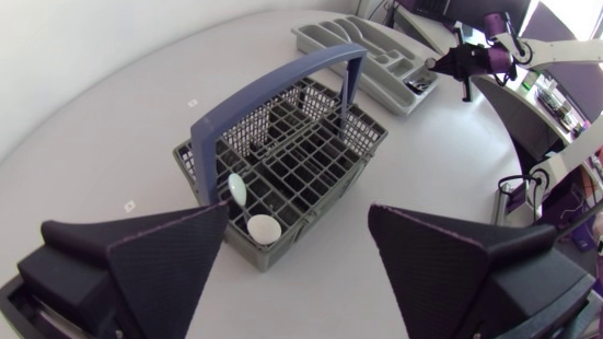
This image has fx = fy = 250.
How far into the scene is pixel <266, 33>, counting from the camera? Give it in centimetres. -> 63.7 centimeters
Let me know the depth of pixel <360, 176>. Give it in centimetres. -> 40.6 centimeters
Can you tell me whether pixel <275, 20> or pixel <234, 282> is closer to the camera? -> Pixel <234, 282>
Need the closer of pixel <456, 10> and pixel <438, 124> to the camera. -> Pixel <438, 124>
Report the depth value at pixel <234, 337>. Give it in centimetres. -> 24.6 centimeters
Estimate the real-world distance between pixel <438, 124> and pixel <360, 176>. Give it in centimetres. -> 28.5 centimeters
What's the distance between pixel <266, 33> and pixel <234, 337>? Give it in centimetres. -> 71.7 centimeters
